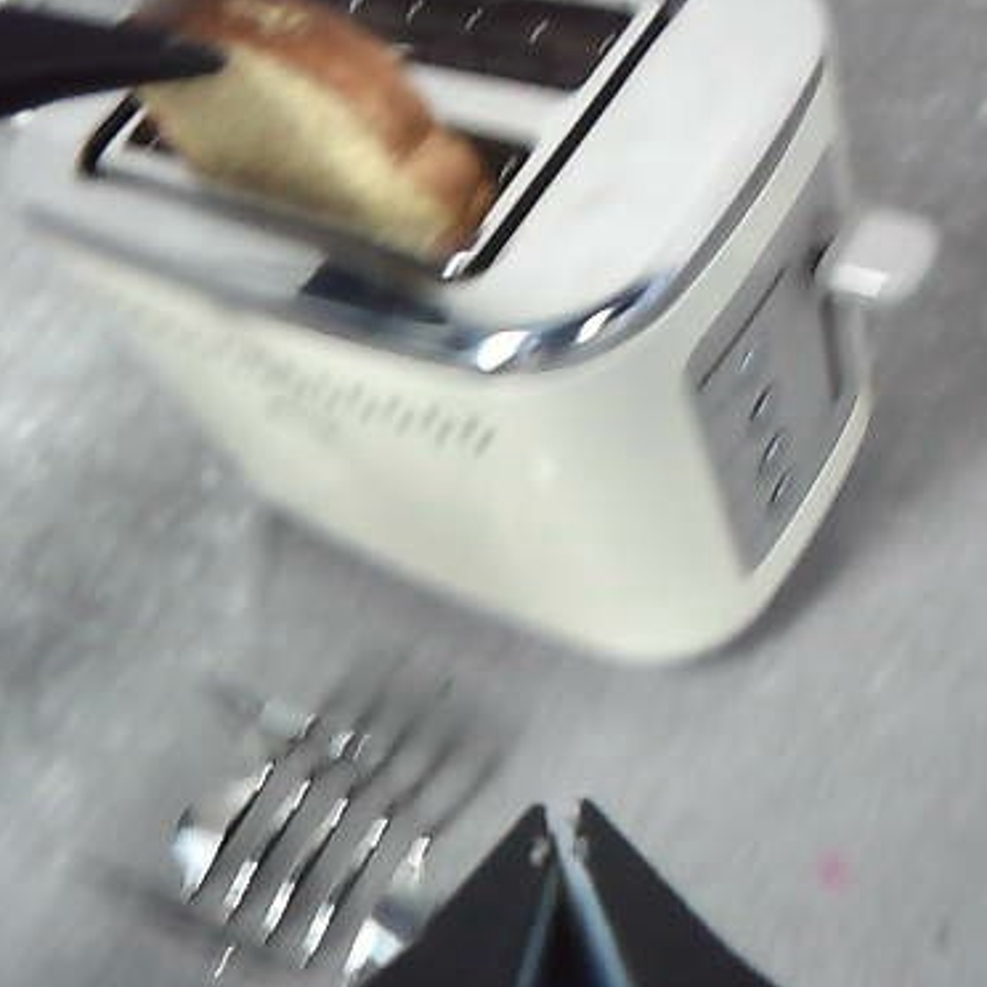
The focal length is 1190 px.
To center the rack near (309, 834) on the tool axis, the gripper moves 3.7 in left and 6.6 in down.
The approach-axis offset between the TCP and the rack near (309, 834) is 10.9 in.
